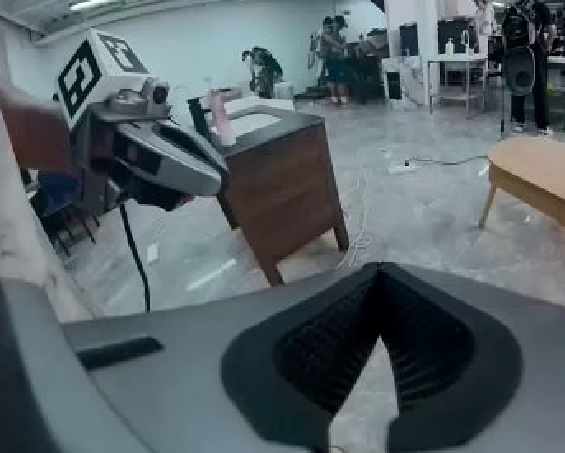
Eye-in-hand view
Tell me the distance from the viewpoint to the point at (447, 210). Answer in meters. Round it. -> 1.4
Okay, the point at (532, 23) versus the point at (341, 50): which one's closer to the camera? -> point at (532, 23)
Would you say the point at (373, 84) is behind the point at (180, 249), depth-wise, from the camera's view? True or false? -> True
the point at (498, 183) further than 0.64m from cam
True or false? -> True
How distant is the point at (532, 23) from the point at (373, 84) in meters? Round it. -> 3.3
